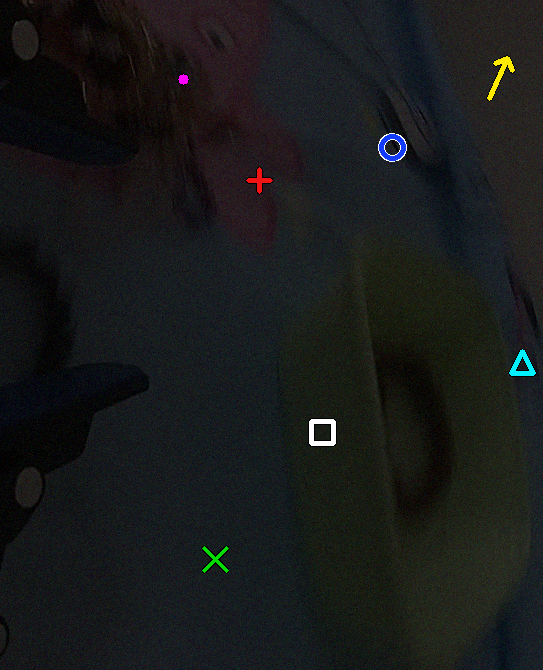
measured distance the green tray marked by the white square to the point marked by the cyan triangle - 244 millimetres
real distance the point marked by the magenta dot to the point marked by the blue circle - 214 millimetres
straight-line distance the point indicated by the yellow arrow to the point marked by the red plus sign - 363 millimetres
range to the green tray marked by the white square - 193 millimetres
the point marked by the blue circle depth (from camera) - 387 millimetres
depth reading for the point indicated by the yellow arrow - 439 millimetres
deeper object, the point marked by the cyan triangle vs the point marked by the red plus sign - The point marked by the cyan triangle
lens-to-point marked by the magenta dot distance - 223 millimetres
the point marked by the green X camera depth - 175 millimetres
